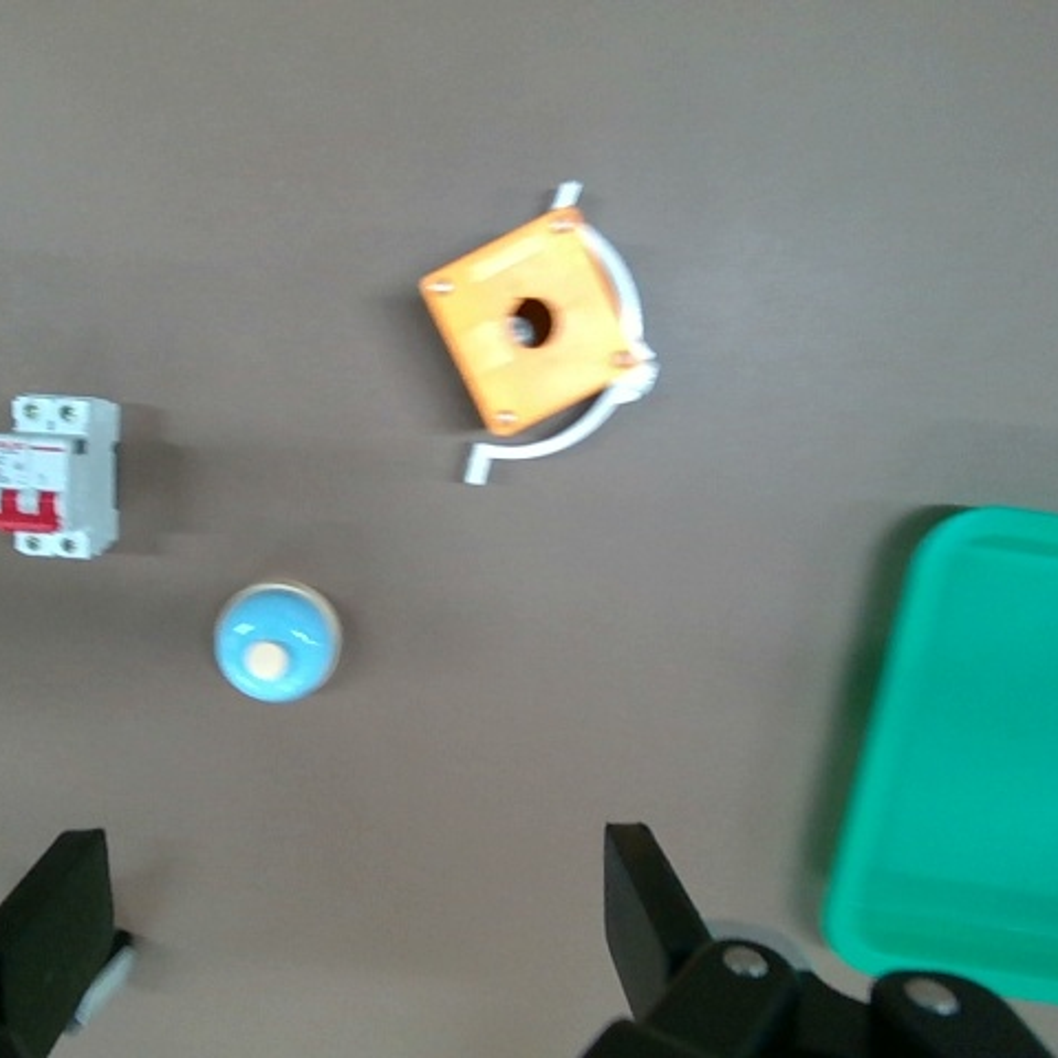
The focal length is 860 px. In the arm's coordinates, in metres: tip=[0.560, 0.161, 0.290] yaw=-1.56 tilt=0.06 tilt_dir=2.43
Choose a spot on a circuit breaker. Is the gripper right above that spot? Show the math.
Circuit breaker: at (51, 497)
Where the gripper would land: (409, 554)
Gap right in the picture: about -0.162 m
Gap up in the picture: about 0.040 m
Picture right, in the arm's axes = (cos(yaw), sin(yaw)) = (cos(-1.56), sin(-1.56)) = (0.011, -1.000)
Picture up, in the arm's axes = (-sin(yaw), cos(yaw)) = (1.000, 0.011)
Move = gap right * picture right + gap up * picture up = -0.162 * (0.011, -1.000) + 0.040 * (1.000, 0.011) = (0.038, 0.162) m
Target = tip + move = (0.560, 0.161) + (0.038, 0.162) = (0.598, 0.323) m
Distance to move = sqrt(0.038^2 + 0.162^2) = 0.166 m
Lined up (within 0.02 m)? 0.166 >= 0.02, so no
